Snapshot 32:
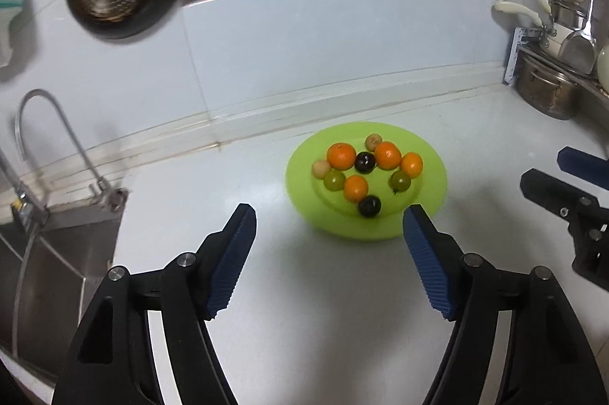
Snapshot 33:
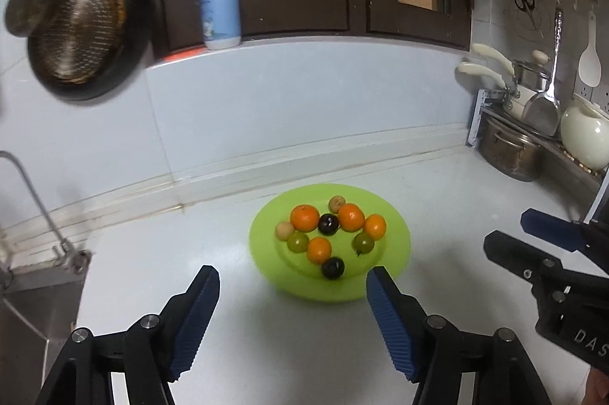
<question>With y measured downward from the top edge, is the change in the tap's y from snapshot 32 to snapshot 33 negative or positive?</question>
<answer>positive</answer>
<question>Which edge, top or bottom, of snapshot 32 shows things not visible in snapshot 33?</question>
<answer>bottom</answer>
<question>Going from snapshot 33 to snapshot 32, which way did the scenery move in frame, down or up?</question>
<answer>up</answer>
